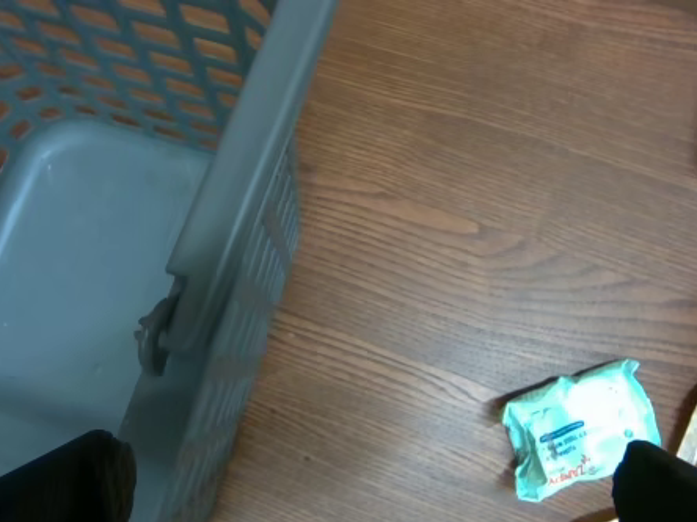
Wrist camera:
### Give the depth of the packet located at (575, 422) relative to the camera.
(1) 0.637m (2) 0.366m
(2)

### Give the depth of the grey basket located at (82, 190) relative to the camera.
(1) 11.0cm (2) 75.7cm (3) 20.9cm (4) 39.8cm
(4)

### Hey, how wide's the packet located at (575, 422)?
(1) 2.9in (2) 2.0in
(1)

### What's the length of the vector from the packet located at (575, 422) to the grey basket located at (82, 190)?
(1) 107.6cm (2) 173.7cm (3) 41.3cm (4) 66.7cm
(3)

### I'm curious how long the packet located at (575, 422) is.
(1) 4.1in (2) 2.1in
(1)

